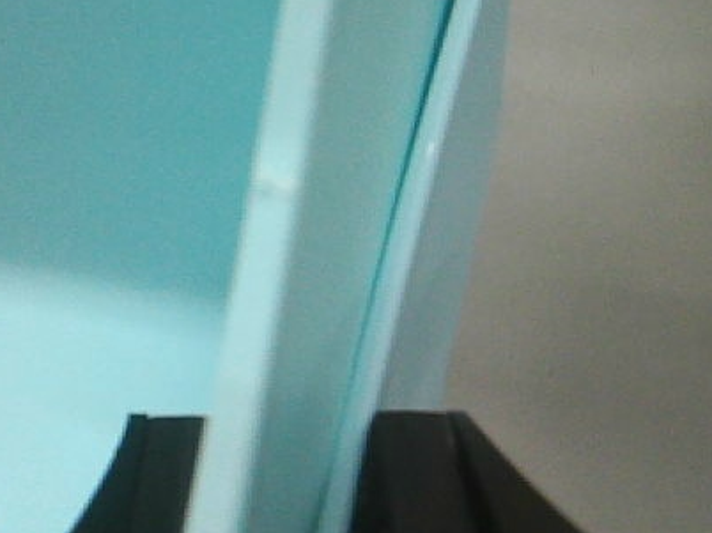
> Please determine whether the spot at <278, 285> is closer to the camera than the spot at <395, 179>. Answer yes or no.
yes
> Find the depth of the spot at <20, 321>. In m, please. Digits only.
0.207
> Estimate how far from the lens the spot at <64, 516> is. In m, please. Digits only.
0.206
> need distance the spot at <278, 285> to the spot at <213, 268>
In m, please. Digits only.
0.143
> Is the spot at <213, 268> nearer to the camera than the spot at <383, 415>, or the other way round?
spot at <383, 415>
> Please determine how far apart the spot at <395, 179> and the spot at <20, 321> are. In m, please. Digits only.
0.125
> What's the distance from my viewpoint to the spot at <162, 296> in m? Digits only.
0.214
